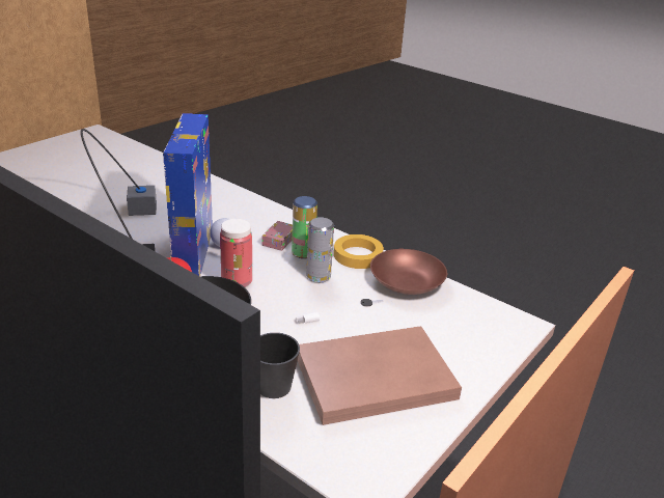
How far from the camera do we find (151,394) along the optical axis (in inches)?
24.73

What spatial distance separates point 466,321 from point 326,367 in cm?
34.0

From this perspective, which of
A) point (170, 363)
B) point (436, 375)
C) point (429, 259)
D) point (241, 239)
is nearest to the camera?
point (170, 363)

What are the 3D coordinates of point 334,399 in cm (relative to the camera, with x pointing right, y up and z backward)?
(0.4, -24.5, -110.8)

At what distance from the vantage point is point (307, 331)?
1304mm

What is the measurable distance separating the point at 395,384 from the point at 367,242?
1.601 feet

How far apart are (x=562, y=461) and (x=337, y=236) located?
0.695m

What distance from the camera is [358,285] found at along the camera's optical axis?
1.447m

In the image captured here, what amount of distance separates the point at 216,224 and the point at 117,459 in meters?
0.828

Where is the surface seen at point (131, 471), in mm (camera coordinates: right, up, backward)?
(-213, -236, -728)

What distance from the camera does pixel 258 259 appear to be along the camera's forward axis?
4.966 feet

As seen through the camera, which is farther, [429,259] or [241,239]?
[429,259]

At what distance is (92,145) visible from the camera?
78.61 inches

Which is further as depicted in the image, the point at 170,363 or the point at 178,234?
the point at 178,234

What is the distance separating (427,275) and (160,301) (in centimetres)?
99.0

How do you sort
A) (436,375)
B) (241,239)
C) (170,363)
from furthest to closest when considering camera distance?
(241,239)
(436,375)
(170,363)

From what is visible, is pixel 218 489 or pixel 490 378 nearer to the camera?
pixel 218 489

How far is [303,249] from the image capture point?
151.0 centimetres

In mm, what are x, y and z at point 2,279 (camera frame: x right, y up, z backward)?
(-360, -33, -751)

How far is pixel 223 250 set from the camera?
1370mm

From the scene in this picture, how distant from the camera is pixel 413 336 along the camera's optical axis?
1.261m

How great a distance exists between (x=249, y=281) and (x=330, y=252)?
178mm

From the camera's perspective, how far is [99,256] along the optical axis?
0.592 m
